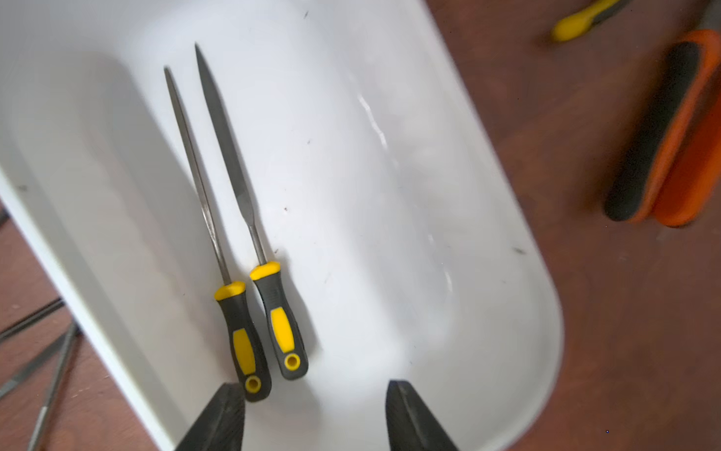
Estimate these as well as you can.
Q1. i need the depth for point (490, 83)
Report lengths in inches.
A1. Roughly 7.7 in

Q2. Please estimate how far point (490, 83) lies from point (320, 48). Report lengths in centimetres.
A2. Roughly 9.7 cm

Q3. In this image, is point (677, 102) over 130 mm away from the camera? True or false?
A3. True

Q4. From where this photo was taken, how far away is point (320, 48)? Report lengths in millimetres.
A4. Roughly 169 mm

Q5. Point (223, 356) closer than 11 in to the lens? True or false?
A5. True

